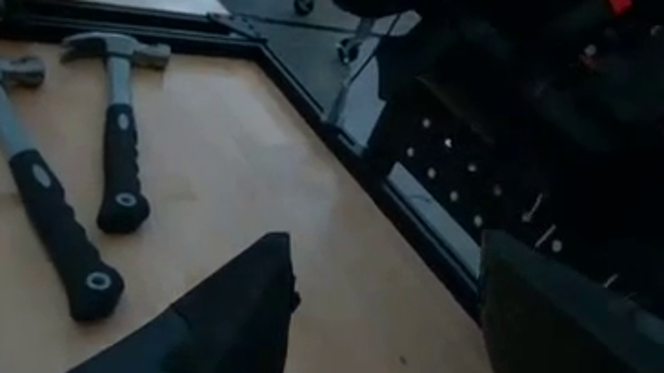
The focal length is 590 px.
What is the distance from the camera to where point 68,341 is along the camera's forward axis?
33.3 centimetres

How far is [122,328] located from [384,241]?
9.58 inches

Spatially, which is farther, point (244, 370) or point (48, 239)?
point (48, 239)

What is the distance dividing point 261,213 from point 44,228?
0.560ft

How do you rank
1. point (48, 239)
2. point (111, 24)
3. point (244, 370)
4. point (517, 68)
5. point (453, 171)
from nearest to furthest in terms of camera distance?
point (244, 370) → point (517, 68) → point (48, 239) → point (453, 171) → point (111, 24)

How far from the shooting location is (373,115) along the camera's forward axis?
0.64 meters

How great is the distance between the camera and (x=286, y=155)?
0.58 m

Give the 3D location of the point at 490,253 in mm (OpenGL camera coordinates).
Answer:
(27, -11, -102)

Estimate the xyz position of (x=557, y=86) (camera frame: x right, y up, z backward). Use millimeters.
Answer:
(107, 48, -281)

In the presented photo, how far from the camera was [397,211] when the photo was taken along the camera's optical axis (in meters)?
0.55

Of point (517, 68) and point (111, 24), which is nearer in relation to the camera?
point (517, 68)

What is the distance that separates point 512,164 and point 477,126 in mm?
27

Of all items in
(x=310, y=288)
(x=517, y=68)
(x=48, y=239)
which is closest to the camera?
(x=517, y=68)

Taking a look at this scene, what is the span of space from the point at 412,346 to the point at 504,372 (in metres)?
0.35

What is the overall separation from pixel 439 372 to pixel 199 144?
11.12 inches

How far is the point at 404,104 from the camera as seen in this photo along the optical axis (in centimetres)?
55.0

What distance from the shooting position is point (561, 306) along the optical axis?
76 mm

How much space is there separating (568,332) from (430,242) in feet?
1.48

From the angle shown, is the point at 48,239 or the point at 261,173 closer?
the point at 48,239

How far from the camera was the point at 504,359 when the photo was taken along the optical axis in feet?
0.31

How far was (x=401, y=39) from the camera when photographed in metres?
0.30

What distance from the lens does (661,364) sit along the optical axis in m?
0.06

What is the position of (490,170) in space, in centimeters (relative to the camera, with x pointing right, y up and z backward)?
(12.9, 1.4, -48.5)
